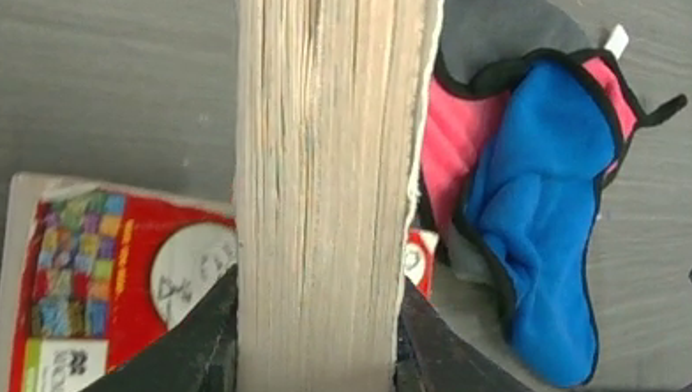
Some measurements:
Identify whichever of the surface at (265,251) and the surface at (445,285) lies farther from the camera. the surface at (445,285)
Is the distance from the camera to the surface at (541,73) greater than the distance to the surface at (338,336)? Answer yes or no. yes
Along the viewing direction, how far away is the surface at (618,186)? about 61 cm
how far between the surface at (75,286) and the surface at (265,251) about 18 cm
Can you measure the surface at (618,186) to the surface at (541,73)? about 17 cm
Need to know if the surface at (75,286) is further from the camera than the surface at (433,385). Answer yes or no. yes
